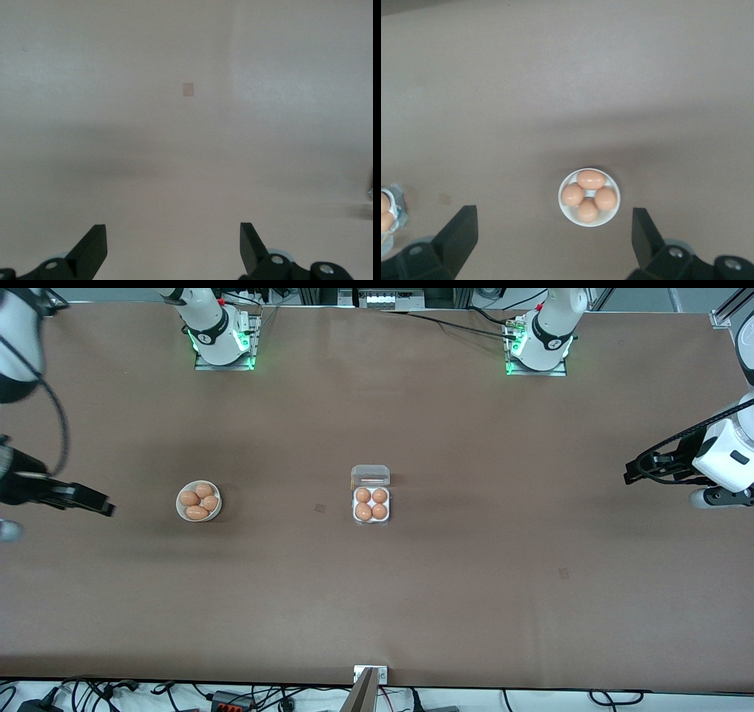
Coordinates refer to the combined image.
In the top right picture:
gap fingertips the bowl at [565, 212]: 38.7 centimeters
